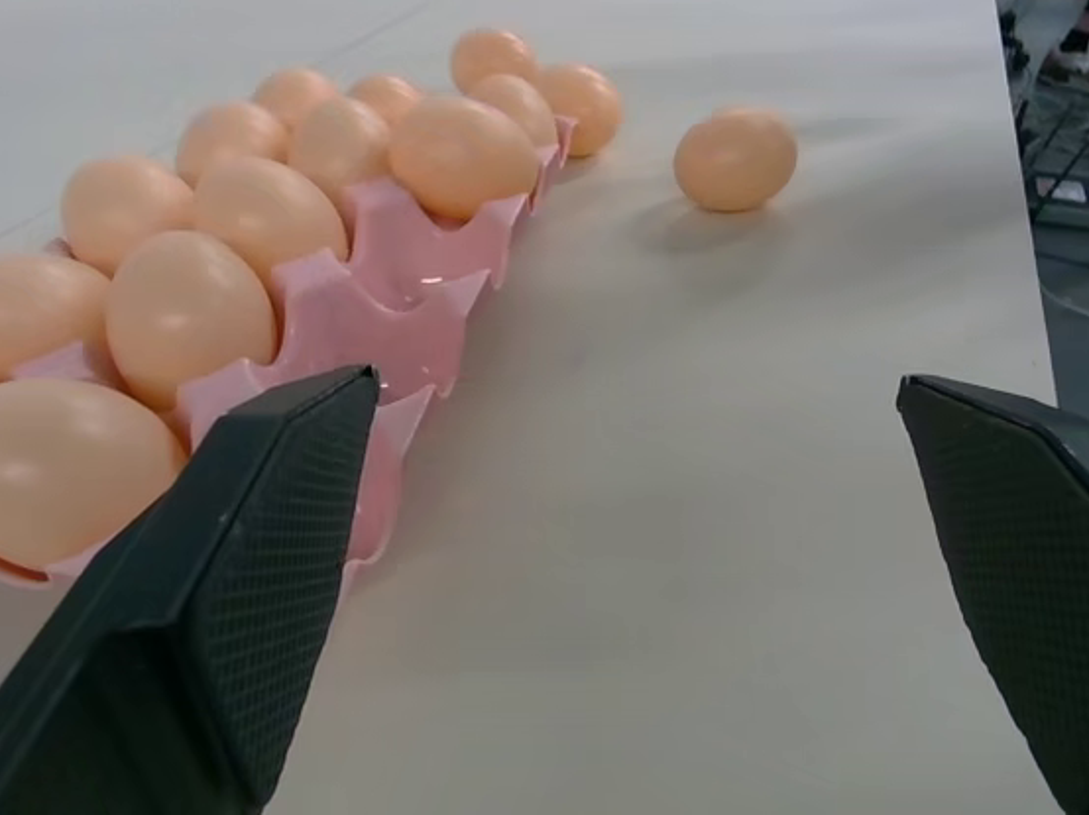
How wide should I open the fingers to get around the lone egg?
42 millimeters.
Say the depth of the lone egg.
259 millimeters.
